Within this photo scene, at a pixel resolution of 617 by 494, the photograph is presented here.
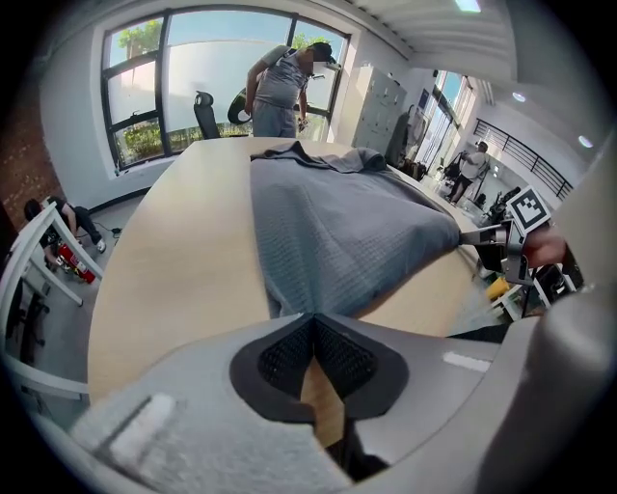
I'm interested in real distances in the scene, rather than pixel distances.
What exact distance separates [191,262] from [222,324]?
0.251 feet

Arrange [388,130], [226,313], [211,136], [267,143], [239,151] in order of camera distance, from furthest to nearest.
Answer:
[388,130] → [211,136] → [267,143] → [239,151] → [226,313]

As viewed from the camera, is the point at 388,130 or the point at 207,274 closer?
the point at 207,274

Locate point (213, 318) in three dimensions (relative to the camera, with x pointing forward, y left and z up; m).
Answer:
(0.100, 0.081, -0.064)

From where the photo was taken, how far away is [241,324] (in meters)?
0.104

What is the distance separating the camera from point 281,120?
1.067 m

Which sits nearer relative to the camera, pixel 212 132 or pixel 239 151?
pixel 239 151

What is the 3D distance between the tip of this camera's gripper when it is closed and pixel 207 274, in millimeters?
113

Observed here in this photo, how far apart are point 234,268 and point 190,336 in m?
0.074

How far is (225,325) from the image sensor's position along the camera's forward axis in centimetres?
9.9

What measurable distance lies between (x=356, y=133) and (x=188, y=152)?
2144mm

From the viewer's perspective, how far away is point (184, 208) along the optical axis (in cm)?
18.2

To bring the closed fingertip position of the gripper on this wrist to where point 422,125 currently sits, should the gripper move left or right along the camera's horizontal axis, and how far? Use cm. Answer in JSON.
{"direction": "right", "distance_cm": 225.5}

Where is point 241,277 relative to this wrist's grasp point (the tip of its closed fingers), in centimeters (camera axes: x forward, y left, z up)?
(2.3, 7.6, 1.9)

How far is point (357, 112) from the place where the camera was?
1.573m

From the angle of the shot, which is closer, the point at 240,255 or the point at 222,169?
the point at 240,255

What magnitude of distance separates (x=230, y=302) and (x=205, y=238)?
3.56 inches

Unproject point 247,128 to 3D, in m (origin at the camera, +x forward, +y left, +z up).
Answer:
(1.762, 0.965, 1.728)

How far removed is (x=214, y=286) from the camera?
119mm

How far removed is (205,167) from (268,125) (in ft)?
3.847

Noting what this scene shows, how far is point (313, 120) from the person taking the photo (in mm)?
2105

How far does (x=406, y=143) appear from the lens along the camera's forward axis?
235.2 cm

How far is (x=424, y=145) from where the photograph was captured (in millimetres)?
3335

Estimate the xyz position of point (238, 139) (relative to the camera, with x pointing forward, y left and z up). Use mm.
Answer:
(598, 366, 523)

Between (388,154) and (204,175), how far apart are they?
3.438m

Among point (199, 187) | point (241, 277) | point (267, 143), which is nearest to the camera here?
point (241, 277)
